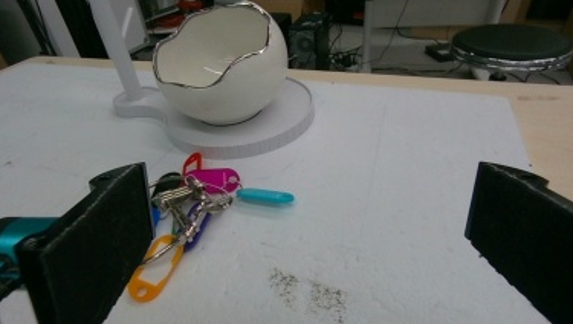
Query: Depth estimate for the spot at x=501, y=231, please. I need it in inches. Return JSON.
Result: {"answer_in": 3.3}
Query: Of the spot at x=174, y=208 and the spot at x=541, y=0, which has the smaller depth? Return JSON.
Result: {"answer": "spot at x=174, y=208"}
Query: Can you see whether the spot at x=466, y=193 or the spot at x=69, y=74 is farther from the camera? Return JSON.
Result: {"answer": "spot at x=69, y=74"}
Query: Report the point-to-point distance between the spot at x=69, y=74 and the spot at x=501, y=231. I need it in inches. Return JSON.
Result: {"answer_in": 25.2}
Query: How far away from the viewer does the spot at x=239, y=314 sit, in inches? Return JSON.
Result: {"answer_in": 7.7}
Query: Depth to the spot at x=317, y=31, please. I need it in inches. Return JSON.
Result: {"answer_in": 66.9}
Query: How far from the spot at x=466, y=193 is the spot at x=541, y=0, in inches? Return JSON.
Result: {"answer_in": 92.3}
